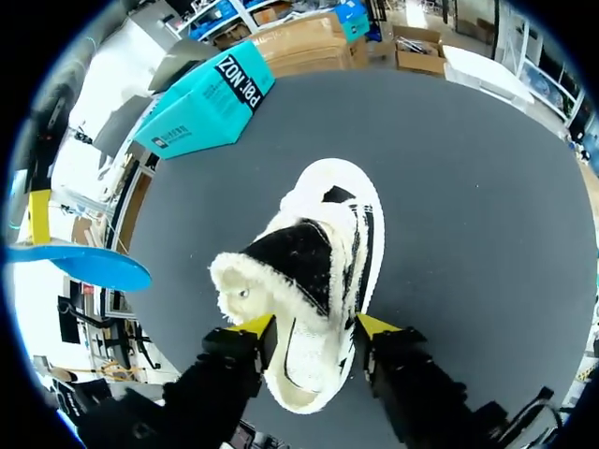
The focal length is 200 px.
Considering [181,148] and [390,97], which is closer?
[390,97]

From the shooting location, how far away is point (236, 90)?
273 millimetres

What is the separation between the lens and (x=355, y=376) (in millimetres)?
171

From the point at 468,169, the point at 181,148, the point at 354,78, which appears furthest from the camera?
the point at 181,148

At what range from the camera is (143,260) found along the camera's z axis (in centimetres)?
35.6

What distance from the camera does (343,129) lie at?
10.13 inches

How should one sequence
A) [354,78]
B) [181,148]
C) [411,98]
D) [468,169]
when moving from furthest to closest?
[181,148], [354,78], [411,98], [468,169]

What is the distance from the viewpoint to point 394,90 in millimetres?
254

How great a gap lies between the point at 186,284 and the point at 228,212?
0.145m

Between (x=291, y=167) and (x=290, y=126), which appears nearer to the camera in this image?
(x=291, y=167)

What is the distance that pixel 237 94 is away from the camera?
0.280 meters

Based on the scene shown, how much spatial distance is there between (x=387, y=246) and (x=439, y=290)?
0.075 meters

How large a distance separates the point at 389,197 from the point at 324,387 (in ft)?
0.684

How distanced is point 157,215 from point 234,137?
10.71 inches

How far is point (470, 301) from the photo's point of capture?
152mm

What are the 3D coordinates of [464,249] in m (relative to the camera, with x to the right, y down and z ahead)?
(0.168, 0.012, 0.168)

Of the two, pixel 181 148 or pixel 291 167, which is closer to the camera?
pixel 291 167

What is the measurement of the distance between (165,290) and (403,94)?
574 millimetres

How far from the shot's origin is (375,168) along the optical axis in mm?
226

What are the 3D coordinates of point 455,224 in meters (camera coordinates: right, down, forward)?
(0.161, -0.015, 0.178)

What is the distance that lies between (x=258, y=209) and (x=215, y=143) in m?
0.208

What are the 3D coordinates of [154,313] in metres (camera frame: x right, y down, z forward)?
(-0.337, 0.162, 0.298)

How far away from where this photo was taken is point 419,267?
0.598 ft
